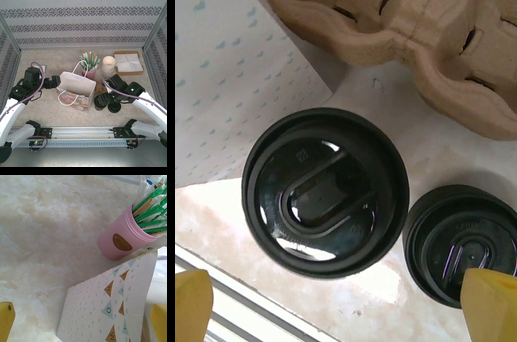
The left/right gap between the gripper fingers and the takeout coffee located at (325, 203) measures 5 millimetres to the left.
The forward distance from the fingertips along the approach axis to the takeout coffee located at (325, 203) is 61 millimetres.
